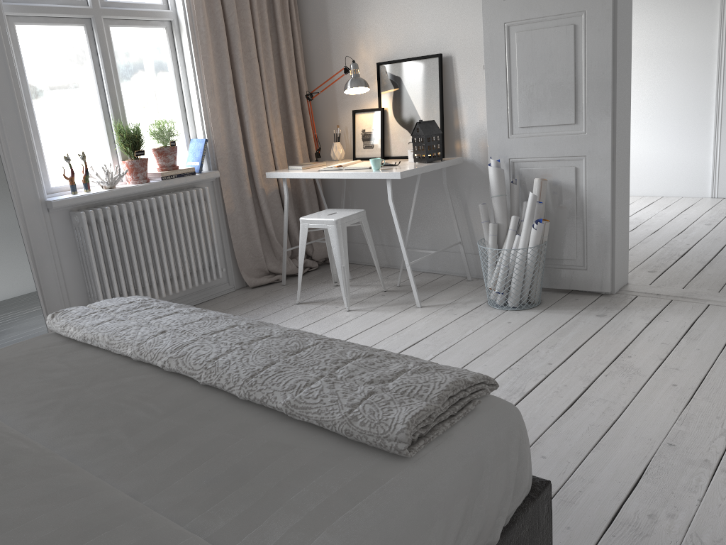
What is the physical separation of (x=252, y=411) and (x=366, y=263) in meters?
3.32

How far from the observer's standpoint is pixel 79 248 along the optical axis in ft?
11.4

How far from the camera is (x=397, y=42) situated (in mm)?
3972

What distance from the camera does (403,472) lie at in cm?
110

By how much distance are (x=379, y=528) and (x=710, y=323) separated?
2.55 meters

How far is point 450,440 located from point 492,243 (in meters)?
2.40

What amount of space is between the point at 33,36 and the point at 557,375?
312 centimetres

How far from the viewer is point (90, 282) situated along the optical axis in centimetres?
350

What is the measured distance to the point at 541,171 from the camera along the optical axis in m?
3.46

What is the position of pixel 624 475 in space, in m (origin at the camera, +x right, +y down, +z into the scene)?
(0.79, 0.62, 1.91)

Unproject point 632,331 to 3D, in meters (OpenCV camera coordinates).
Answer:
(1.27, 0.29, 2.96)

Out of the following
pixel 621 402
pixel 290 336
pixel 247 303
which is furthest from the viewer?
pixel 247 303

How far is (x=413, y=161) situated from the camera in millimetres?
3816

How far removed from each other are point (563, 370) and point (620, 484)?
81 cm

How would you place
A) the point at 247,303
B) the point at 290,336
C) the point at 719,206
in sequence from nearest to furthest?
1. the point at 290,336
2. the point at 247,303
3. the point at 719,206

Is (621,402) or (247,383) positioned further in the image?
(621,402)

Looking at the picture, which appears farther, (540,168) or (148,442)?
(540,168)

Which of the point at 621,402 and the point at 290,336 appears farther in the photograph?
the point at 621,402

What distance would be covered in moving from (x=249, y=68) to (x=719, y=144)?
4.23 meters

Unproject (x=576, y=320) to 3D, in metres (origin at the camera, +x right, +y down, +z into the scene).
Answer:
(1.08, 0.25, 3.17)

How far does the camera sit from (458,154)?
12.8ft

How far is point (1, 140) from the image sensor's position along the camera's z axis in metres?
3.10

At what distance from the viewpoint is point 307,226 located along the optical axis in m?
3.72
